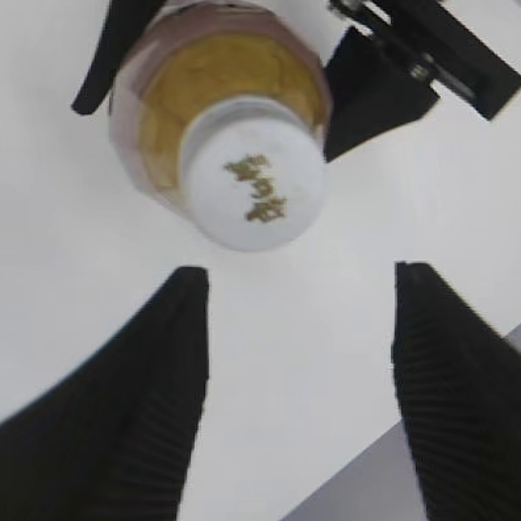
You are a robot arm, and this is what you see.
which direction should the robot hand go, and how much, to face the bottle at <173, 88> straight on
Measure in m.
The lateral and vertical move bringing the gripper in line with the bottle at <173, 88> is 0.04 m to the left and 0.02 m up.

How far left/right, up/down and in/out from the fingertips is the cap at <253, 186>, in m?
In the tool frame, the cap at <253, 186> is offset from the fingertips by 0.01 m to the left, 0.01 m up and 0.03 m forward.

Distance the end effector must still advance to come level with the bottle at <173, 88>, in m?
Along where the gripper points, the separation between its tips and the bottle at <173, 88> is 0.08 m.

